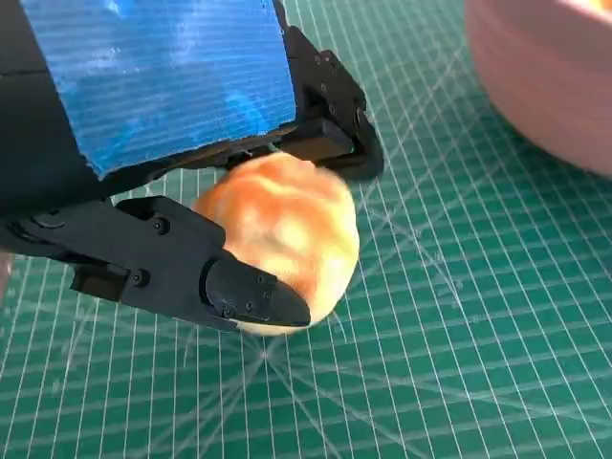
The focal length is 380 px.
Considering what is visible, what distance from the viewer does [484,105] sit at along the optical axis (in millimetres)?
231

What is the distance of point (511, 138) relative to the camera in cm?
21.8

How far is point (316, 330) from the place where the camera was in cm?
16.8

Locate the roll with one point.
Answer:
(287,229)

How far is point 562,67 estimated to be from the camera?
0.13 meters
